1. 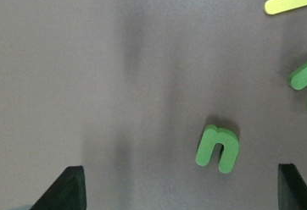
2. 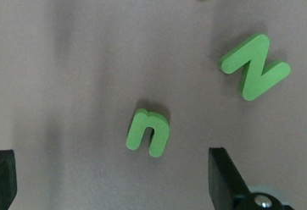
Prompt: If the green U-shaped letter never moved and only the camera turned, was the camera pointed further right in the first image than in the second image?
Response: no

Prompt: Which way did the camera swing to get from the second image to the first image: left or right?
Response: left

